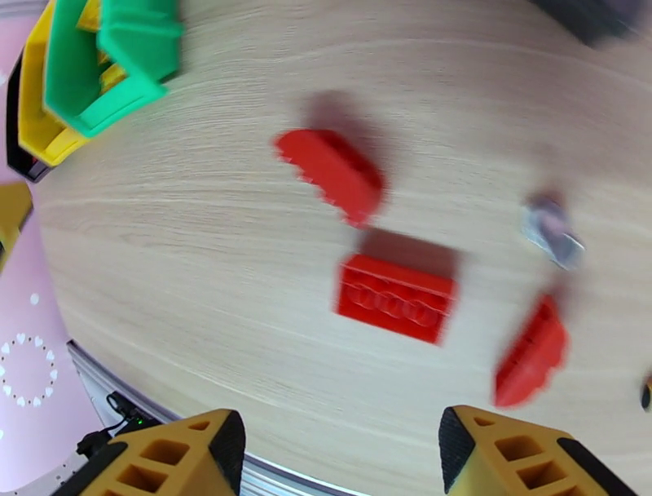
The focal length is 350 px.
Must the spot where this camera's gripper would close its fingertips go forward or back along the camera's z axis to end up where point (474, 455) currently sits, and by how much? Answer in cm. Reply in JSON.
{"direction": "back", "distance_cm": 2.6}

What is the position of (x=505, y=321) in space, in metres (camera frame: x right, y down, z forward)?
(0.098, 0.037, 0.180)

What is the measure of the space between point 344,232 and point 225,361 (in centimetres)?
17.3

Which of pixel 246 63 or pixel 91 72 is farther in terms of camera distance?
pixel 91 72

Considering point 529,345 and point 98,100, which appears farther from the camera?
point 98,100

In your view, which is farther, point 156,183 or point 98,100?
point 156,183

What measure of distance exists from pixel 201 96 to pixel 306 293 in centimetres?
15.8

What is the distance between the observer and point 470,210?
0.170m

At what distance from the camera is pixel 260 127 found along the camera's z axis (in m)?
0.200

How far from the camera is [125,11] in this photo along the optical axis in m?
0.138

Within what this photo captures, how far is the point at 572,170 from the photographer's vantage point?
0.458ft

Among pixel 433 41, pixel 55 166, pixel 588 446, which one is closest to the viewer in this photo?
pixel 433 41

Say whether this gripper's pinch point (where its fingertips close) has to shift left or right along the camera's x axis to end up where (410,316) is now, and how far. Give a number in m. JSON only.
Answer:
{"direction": "right", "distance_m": 0.036}

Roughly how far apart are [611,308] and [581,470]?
0.152 metres

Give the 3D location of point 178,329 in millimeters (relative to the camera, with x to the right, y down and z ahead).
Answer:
(-155, 69, 302)

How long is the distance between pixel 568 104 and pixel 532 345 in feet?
0.413

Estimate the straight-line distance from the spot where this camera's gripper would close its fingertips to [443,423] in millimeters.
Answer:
29

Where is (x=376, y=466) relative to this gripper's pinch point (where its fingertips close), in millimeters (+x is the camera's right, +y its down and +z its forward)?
(33, 136, 171)

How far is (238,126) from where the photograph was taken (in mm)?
206

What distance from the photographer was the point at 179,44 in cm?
20.2

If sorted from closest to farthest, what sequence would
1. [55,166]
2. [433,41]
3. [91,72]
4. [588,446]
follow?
[433,41]
[588,446]
[91,72]
[55,166]

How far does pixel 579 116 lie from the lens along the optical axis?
0.128 metres

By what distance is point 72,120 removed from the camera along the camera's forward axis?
0.673ft

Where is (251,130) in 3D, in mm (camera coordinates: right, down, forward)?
(-55, -81, 204)

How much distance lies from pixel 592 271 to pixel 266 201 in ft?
0.668

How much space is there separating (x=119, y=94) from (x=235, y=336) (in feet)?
0.707

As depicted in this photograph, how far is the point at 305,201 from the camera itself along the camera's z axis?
20.5 cm
